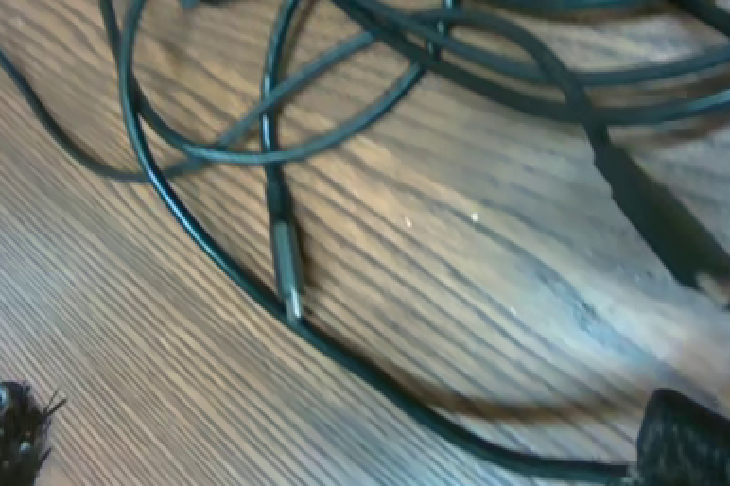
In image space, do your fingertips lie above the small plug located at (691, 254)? No.
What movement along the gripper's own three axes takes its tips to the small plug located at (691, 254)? 7.7 cm right, then 0.1 cm up, then 4.9 cm forward.
